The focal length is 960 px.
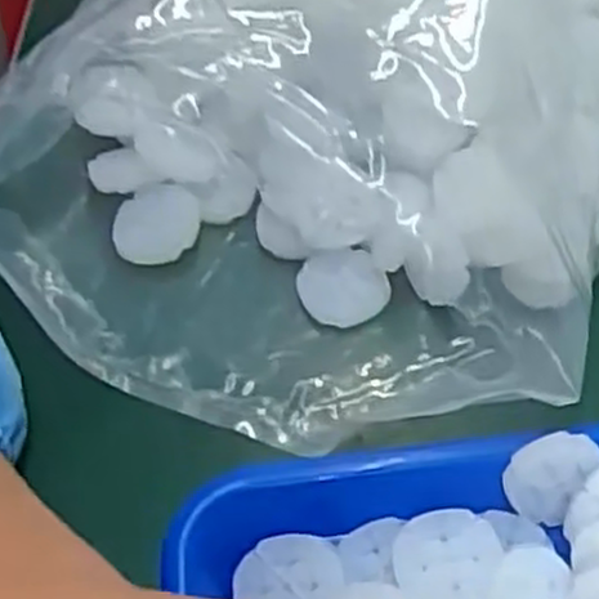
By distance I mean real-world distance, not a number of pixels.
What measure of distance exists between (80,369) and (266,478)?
0.333 feet

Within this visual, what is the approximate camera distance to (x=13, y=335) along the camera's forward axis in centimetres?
38.4

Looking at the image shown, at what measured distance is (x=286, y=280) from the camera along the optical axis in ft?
1.346

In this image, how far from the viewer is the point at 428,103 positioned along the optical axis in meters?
0.379

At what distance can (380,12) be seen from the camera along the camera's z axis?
35.8 centimetres

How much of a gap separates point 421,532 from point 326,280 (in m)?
0.127

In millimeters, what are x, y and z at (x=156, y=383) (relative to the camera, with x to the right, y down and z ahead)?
(-54, 33, 381)

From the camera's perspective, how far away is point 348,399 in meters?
0.367

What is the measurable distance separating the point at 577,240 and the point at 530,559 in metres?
0.144

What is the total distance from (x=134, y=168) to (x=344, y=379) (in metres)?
0.136

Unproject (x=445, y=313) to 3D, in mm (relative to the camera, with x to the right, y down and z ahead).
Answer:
(59, 6, 385)

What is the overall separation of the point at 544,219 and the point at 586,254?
2.3 centimetres

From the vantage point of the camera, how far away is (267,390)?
0.375 meters

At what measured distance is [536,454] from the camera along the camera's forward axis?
30.7cm

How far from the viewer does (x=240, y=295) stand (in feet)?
1.346

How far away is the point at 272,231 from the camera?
421 millimetres

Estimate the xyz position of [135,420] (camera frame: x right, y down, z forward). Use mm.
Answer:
(-60, 46, 371)
